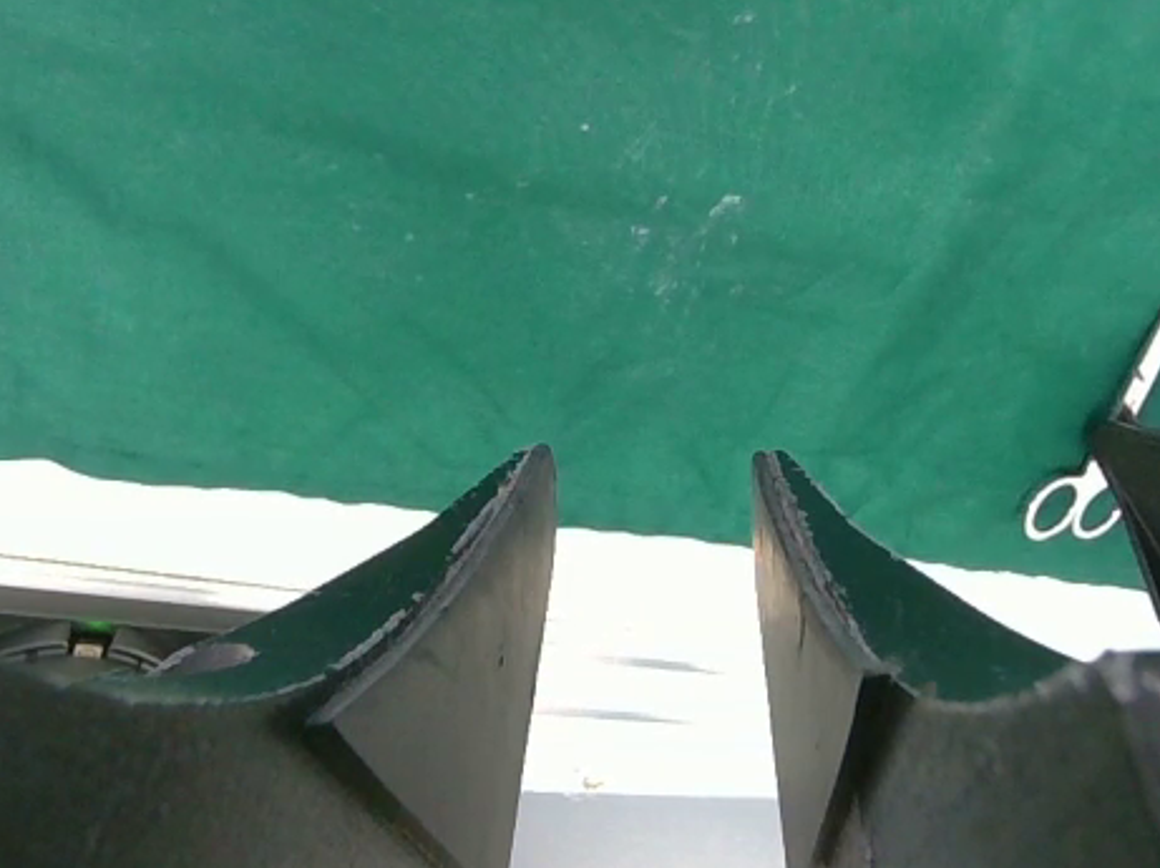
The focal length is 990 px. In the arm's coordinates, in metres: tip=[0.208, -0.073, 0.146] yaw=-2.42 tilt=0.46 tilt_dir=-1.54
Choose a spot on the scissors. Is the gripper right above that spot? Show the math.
Scissors: at (1083, 484)
Where the gripper would land: (525, 172)
Error right in the picture: about 0.206 m
Error up in the picture: about -0.148 m
Picture right, in the arm's axes = (cos(yaw), sin(yaw)) = (cos(-2.42), sin(-2.42)) = (-0.751, -0.661)
Picture up, in the arm's axes = (-sin(yaw), cos(yaw)) = (0.661, -0.751)
Move = error right * picture right + error up * picture up = 0.206 * (-0.751, -0.661) + (-0.148) * (0.661, -0.751) = (-0.253, -0.025) m
Target = tip + move = (0.208, -0.073) + (-0.253, -0.025) = (-0.045, -0.098) m
Distance to move = sqrt((-0.253)^2 + (-0.025)^2) = 0.254 m
Lined up (within 0.02 m)? 0.254 >= 0.02, so no
